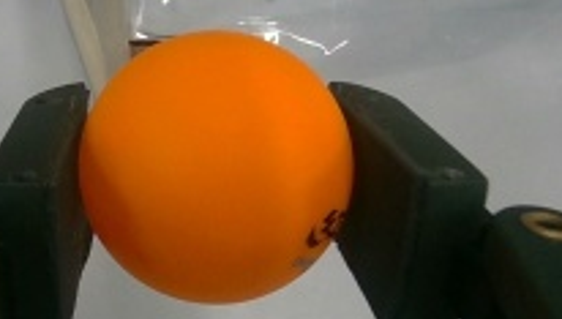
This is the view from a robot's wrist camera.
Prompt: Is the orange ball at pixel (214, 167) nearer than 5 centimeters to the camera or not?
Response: No

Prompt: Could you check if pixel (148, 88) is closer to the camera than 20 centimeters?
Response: Yes

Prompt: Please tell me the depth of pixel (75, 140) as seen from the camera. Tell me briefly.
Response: 8.8 centimeters from the camera.

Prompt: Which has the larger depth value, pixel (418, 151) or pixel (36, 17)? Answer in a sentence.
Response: Pixel (36, 17), it's more distant.

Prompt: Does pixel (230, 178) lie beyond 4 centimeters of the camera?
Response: Yes

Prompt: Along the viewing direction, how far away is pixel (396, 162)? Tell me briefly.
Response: Roughly 8.6 centimeters.

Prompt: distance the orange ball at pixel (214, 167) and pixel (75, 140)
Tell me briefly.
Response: Around 2.3 centimeters.

